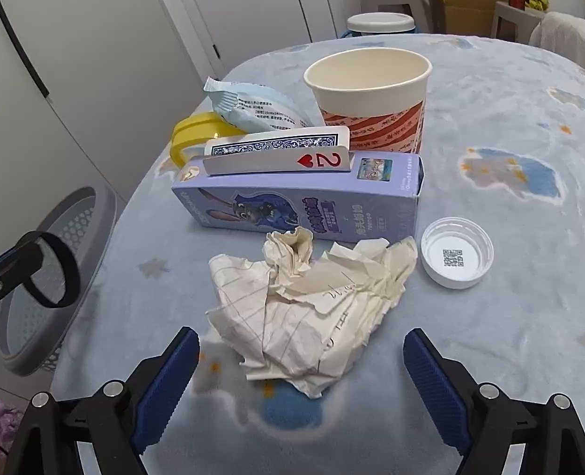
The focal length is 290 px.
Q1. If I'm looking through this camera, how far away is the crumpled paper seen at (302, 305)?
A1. In camera coordinates, the crumpled paper seen at (302, 305) has a depth of 11.1 cm.

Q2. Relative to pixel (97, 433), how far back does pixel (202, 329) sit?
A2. Taking pixel (97, 433) as the reference, pixel (202, 329) is farther away by 10.8 cm.

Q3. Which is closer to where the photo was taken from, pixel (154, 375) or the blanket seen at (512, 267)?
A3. Between pixel (154, 375) and the blanket seen at (512, 267), the lens is nearest to pixel (154, 375).

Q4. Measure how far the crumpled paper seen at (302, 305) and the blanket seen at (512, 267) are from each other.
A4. Measured in 3D, the distance from the crumpled paper seen at (302, 305) to the blanket seen at (512, 267) is 11.7 cm.

